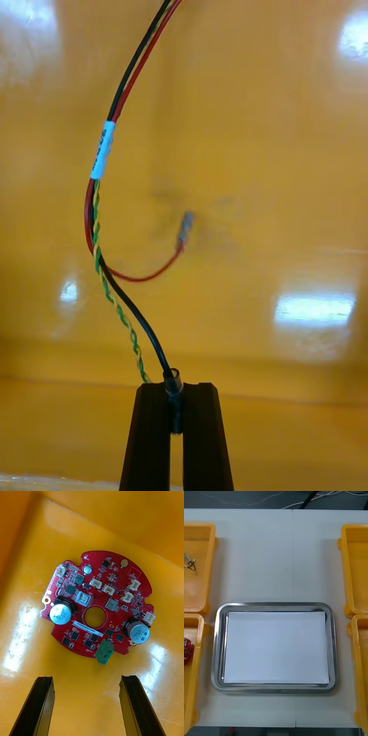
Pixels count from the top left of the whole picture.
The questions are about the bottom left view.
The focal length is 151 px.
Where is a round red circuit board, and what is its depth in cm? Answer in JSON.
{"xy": [97, 613], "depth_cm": 13.1}
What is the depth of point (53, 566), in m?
0.127
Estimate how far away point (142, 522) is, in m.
0.107
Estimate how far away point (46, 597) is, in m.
0.122
